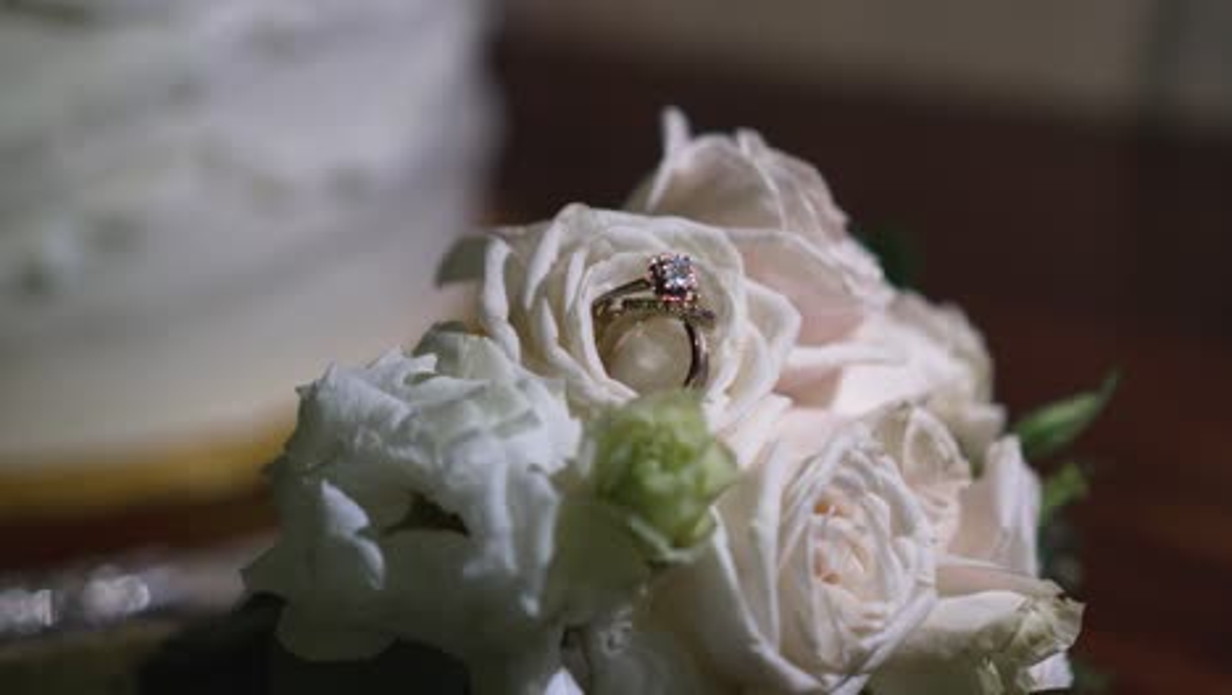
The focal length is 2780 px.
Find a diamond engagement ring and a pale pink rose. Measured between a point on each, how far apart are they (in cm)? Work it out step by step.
Diamond engagement ring: pixel (659, 304), depth ≈ 45.2 cm
Pale pink rose: pixel (775, 238), depth ≈ 47.2 cm
Offset in the image plane ≈ 2.3 cm
Depth offset = 47.2 - 45.2 = 2.0 cm
Distance = sqrt(offset in the image plane^2 + depth offset^2) = sqrt(2.3^2 + 2.0^2) = 3.0 cm
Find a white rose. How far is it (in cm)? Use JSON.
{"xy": [651, 351], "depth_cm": 45.7}
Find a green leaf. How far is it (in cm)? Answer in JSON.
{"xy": [1062, 419], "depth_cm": 53.7}
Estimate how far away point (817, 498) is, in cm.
43.6
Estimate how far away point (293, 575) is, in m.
0.435
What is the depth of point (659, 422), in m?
0.414
